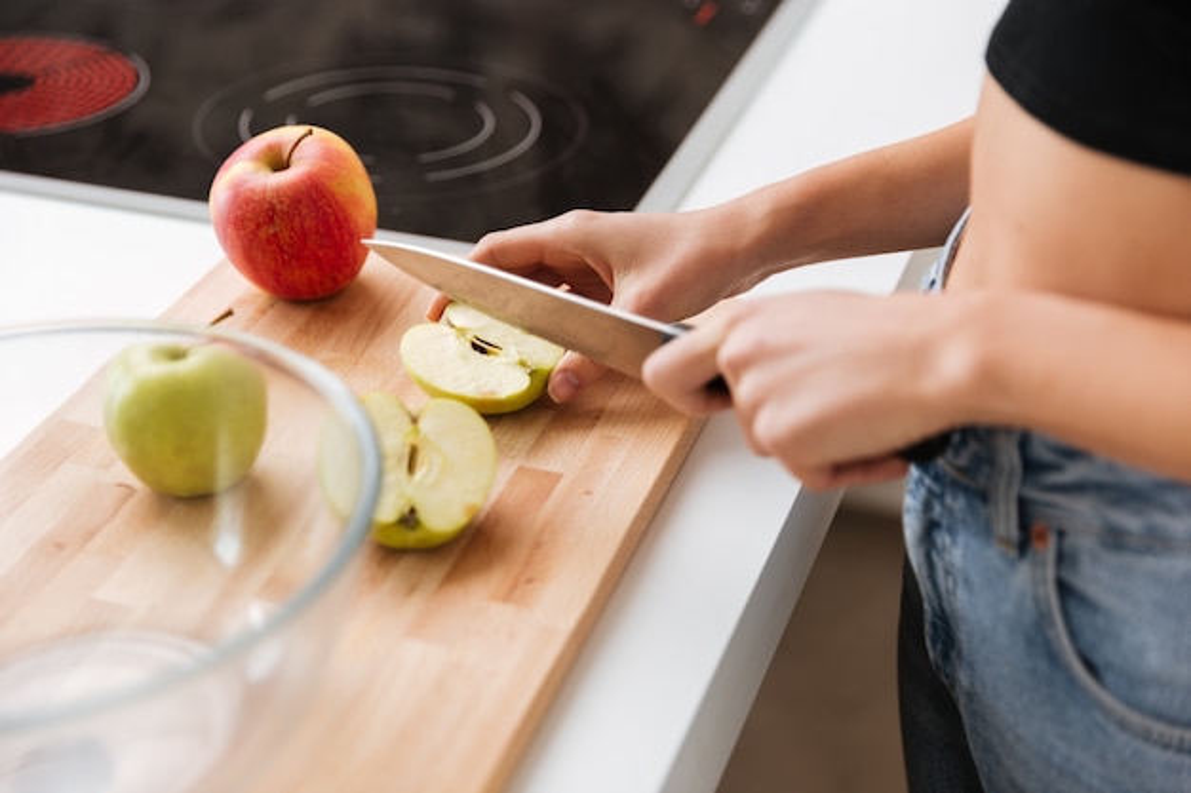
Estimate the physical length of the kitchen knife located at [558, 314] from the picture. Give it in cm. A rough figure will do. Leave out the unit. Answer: 27
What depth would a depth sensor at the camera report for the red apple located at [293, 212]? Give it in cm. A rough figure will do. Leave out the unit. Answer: 111
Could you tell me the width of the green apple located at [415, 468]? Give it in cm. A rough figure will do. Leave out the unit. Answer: 7
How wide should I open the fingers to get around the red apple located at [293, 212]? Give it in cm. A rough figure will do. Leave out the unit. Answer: 8
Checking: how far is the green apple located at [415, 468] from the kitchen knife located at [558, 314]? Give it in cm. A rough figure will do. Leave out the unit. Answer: 9
